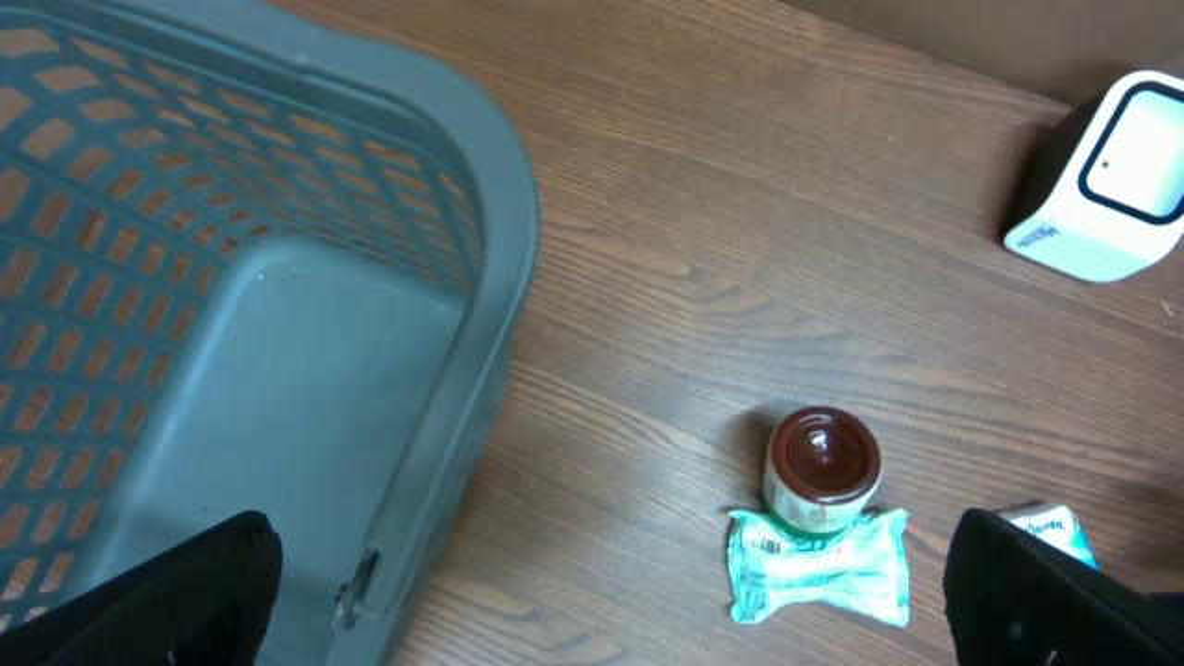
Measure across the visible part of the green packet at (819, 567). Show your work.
Physical size ≈ 11.9 cm
Edge pixels: (729, 567), (907, 567)
Size in the image = 907 - 729 = 178 px
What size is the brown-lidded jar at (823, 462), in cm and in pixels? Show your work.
Physical size ≈ 8.2 cm
Edge pixels: (784, 521), (854, 416)
Size in the image = √((854 - 784)² + (521 - 416)²) = 126 px
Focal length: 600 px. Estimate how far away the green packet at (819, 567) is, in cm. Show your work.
Depth = focal length × physical size / size in the image = 600 × 11.9 / 178 = 40.1 cm
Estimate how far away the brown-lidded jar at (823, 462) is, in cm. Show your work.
Depth = focal length × physical size / size in the image = 600 × 8.2 / 126 = 39.0 cm
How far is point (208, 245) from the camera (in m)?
0.422
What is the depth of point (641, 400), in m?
0.461
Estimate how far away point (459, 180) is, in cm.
21.4
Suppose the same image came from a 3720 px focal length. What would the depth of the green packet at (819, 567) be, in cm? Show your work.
Depth = focal length × physical size / size in the image = 3720 × 11.9 / 178 = 248.7 cm
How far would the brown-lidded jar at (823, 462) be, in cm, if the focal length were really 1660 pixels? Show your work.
Depth = focal length × physical size / size in the image = 1660 × 8.2 / 126 = 108.0 cm
